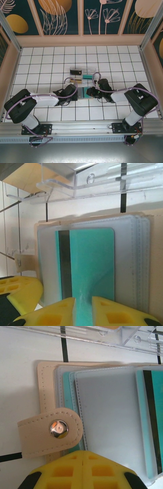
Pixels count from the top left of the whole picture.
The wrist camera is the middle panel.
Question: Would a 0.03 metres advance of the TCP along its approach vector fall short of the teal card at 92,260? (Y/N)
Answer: N

